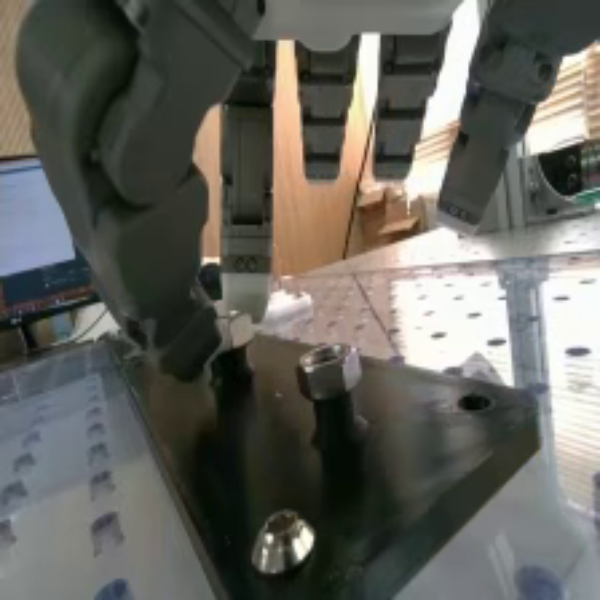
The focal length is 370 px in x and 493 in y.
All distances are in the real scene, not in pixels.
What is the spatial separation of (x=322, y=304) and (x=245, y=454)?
196mm

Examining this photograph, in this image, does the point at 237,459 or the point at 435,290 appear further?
the point at 435,290

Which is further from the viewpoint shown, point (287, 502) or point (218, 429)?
point (218, 429)

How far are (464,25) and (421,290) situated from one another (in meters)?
3.197

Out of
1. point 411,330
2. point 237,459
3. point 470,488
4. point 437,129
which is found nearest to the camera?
point 470,488

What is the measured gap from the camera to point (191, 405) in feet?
0.408

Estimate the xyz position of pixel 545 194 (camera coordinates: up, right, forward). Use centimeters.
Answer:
(8.9, 27.3, 41.1)

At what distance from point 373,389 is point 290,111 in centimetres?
319.2

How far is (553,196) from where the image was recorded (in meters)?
0.405

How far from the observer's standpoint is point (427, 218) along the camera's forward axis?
2.930 metres

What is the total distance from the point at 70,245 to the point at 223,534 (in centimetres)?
106.6

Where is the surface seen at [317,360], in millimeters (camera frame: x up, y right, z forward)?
(-10, 3, 82)

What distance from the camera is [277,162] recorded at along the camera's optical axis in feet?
9.719

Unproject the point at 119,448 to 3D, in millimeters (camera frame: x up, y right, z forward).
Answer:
(-39, -64, 127)

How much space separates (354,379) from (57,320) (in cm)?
127.8

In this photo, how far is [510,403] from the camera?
80 millimetres

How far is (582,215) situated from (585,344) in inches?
13.46

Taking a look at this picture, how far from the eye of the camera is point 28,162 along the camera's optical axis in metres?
0.927

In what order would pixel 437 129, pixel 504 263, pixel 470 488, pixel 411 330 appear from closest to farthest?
pixel 470 488 < pixel 411 330 < pixel 504 263 < pixel 437 129

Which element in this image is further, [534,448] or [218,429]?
[218,429]

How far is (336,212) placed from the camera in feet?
10.867

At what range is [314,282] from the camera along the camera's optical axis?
0.411 meters

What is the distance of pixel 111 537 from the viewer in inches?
3.31
